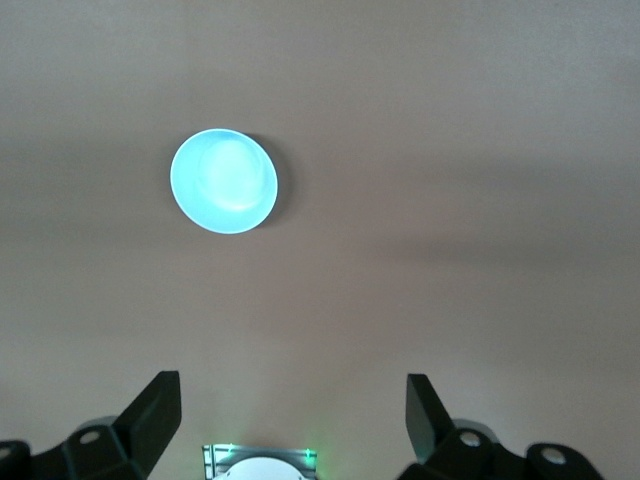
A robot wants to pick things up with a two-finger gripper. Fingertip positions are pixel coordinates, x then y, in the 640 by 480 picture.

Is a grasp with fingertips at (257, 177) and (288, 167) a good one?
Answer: Yes

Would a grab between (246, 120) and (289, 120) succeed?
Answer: No

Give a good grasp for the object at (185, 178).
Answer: [[184, 133], [208, 156]]

